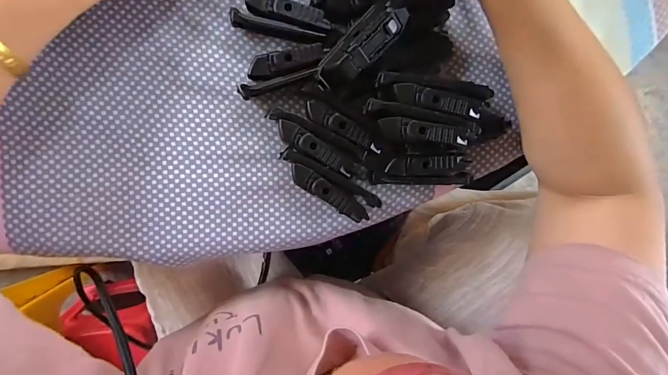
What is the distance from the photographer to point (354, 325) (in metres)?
0.28

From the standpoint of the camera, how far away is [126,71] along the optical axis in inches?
10.14

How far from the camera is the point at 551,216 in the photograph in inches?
11.13

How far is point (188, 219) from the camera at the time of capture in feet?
0.88

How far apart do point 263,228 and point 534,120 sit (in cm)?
21.5

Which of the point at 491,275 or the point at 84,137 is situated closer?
the point at 84,137

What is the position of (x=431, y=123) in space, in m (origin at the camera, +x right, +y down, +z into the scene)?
(0.065, -0.043, 0.243)

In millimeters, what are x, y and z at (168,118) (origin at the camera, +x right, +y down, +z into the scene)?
(-119, -50, 263)

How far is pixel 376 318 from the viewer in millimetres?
291

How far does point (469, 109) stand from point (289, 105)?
0.418ft

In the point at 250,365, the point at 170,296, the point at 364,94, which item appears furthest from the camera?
the point at 170,296

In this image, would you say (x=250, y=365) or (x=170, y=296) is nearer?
(x=250, y=365)

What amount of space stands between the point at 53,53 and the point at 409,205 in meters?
0.28

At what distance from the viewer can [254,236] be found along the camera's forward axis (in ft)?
0.90

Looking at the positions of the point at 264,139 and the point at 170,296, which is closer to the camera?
the point at 264,139

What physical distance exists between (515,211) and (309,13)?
0.941 feet

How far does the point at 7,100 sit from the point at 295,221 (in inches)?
8.38

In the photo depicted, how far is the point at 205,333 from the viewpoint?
0.871 feet

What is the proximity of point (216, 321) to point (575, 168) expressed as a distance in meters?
0.29

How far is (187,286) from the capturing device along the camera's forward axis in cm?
36.3

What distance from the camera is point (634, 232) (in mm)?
250

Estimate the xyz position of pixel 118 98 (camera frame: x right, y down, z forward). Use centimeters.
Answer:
(-15.4, -6.4, 25.9)

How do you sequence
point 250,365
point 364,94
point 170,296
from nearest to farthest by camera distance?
point 250,365, point 364,94, point 170,296
